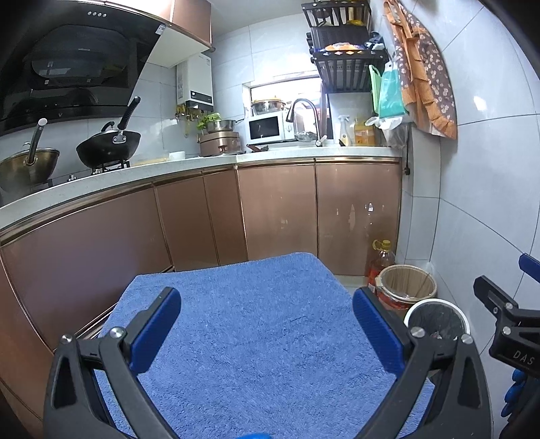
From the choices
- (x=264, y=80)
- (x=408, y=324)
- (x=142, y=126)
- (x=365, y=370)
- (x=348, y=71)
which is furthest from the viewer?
(x=264, y=80)

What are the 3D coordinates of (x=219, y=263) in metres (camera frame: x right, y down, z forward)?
(-0.247, 0.184, 1.035)

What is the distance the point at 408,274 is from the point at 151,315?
1019 millimetres

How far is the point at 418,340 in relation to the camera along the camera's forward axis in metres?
0.056

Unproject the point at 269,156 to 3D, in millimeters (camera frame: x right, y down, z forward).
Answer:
(10, -377, 1059)

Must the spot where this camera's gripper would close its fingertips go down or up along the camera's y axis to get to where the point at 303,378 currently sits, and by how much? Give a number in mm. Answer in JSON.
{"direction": "down", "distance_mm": 191}

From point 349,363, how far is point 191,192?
0.808 meters

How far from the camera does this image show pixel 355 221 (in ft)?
3.335

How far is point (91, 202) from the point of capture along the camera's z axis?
41.1 cm

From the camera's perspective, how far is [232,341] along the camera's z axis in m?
0.335

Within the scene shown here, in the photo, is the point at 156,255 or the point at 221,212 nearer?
the point at 156,255

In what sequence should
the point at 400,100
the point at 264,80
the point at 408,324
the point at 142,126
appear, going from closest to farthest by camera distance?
the point at 408,324 < the point at 400,100 < the point at 142,126 < the point at 264,80

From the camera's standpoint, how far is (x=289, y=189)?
108.7cm

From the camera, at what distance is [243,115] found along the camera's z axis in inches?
61.79

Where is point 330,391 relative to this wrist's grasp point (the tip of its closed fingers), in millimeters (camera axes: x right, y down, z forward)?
(89, 197, 83)

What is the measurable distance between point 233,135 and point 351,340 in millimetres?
1501

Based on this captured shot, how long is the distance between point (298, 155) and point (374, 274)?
72.2cm

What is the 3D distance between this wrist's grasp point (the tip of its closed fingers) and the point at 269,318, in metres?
0.295

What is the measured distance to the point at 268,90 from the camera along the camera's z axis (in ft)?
5.080

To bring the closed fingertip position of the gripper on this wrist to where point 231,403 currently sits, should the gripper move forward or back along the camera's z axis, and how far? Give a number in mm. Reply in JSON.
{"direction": "forward", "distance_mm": 81}

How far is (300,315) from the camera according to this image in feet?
1.265

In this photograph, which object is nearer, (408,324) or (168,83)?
(408,324)

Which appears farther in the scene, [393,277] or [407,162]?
[393,277]

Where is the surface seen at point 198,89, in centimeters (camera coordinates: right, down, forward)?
(-54.6, -108.6, 131.0)

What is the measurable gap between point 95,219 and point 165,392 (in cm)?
47.3

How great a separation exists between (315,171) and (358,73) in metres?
0.700

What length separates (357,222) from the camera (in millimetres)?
1012
